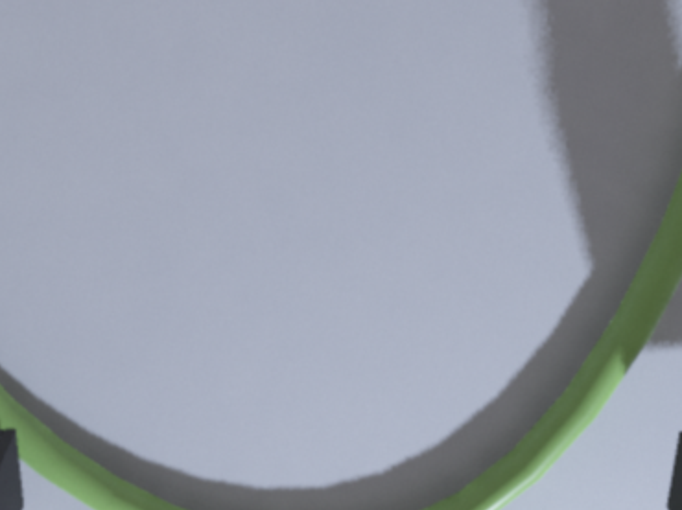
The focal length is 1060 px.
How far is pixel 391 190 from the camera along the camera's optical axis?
0.171m

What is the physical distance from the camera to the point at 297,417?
0.187 meters

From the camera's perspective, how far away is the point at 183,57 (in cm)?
16.0

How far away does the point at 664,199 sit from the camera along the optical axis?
17.5 centimetres

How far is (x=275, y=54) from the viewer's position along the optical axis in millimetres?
161

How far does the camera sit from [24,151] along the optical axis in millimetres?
164

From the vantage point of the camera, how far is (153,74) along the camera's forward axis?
16.1 centimetres

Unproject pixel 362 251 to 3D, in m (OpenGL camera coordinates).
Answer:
(0.003, 0.001, -0.175)

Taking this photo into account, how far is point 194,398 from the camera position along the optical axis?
18.4cm

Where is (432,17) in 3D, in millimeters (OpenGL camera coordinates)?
(14, 36, -161)

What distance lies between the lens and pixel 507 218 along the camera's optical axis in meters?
0.175

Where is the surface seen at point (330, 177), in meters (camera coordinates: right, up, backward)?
(-0.002, 0.012, -0.170)
